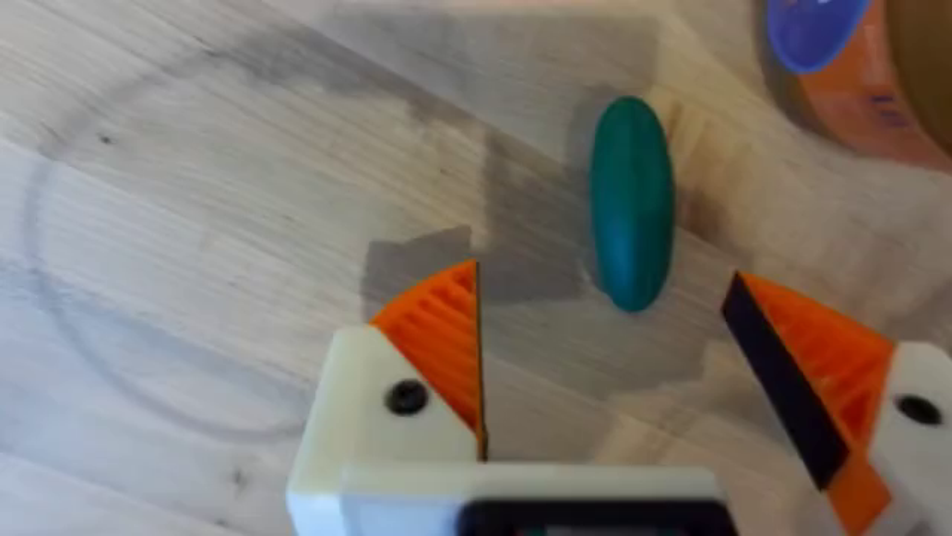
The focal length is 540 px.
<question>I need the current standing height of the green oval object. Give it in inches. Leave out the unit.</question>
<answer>1.2</answer>
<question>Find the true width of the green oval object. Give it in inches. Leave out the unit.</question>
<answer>1.2</answer>
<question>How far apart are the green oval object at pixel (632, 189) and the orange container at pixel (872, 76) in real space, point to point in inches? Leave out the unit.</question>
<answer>3.2</answer>
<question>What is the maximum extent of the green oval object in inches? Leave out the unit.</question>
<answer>3.4</answer>
